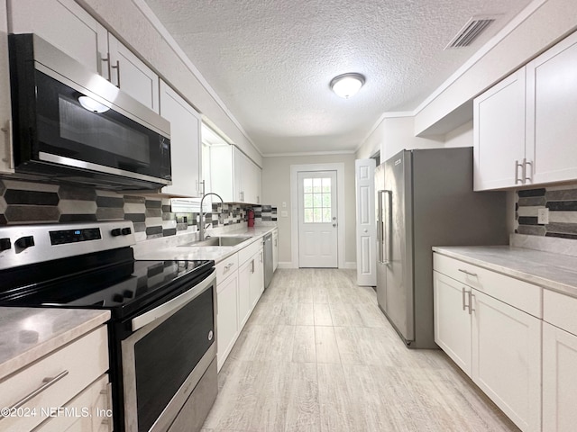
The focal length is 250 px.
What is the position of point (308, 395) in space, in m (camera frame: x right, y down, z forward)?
(0.13, 1.16, 1.59)

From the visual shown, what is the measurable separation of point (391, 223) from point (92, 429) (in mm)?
2369

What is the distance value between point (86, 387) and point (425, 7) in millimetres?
2297

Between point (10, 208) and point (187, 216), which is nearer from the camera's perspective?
point (10, 208)

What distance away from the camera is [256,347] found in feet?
7.07

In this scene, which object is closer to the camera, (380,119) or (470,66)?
(470,66)

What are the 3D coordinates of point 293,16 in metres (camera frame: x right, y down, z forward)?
(0.03, -1.21, 1.50)

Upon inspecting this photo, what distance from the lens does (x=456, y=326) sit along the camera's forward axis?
5.76ft

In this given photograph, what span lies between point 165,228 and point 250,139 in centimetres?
246

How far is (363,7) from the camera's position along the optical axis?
1436 millimetres

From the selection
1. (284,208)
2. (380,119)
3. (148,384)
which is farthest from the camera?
(284,208)

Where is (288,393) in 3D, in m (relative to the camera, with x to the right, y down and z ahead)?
(0.00, 1.16, 1.62)

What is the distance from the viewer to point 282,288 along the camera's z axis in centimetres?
379

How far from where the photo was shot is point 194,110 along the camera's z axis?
6.72 ft

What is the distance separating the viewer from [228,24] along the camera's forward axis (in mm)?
1561

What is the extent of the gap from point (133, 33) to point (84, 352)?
1.54 meters

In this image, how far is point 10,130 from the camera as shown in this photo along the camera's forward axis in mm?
757

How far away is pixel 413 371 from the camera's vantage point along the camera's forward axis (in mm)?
1825

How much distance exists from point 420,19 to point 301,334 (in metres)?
2.60

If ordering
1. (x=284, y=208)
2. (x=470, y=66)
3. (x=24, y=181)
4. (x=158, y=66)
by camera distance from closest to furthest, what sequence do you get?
(x=24, y=181), (x=158, y=66), (x=470, y=66), (x=284, y=208)

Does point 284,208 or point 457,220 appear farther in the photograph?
point 284,208

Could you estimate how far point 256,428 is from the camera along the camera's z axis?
1.37 meters

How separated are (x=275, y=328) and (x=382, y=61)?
2.58 meters
